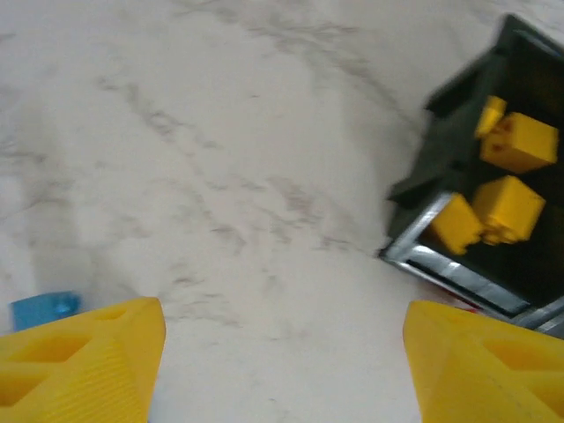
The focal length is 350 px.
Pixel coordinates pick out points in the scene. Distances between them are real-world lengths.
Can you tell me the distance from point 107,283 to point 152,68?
157mm

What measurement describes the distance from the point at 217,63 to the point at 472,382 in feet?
0.868

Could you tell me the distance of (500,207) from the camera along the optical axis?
0.825 feet

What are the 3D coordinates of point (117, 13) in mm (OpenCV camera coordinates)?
(-123, -149, 258)

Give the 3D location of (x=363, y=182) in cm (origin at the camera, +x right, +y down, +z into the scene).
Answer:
(6.5, -2.1, 27.1)

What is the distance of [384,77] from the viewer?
0.970 ft

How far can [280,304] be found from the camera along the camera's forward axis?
239 mm

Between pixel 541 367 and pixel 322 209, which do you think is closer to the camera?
pixel 541 367

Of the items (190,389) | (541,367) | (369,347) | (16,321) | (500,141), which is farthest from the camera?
(500,141)

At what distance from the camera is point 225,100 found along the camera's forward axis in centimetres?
26.2

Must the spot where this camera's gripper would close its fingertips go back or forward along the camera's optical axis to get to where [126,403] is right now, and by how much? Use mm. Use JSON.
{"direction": "back", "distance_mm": 20}

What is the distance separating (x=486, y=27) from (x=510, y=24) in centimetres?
12.6

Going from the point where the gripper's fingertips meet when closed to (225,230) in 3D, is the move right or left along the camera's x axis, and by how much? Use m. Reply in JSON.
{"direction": "left", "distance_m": 0.040}

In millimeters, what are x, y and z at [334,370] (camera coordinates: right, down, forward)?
(37, 111, 238)

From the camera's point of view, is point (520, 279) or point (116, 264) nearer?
point (116, 264)

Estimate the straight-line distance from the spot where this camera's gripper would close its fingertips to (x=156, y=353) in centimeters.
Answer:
3.5

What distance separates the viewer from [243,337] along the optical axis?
0.755 feet

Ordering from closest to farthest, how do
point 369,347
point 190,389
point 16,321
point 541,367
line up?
point 541,367 < point 16,321 < point 190,389 < point 369,347

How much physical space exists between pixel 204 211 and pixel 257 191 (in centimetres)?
4.1

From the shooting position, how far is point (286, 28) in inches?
11.24

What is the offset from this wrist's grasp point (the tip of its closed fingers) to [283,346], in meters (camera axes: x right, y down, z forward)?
(0.001, 0.063, 0.139)

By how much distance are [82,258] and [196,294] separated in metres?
0.077

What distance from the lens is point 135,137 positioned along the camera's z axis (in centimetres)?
24.2

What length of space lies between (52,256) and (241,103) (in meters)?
0.167

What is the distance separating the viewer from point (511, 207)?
0.253 meters

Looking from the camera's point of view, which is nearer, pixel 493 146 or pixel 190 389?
pixel 190 389

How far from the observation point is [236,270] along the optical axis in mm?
238
